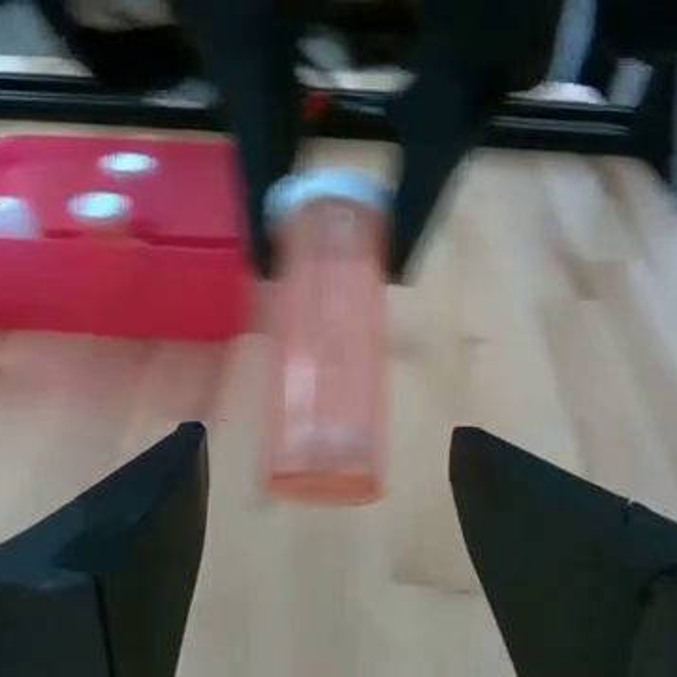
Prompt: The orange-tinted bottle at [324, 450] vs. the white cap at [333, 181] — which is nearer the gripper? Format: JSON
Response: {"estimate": "orange-tinted bottle"}

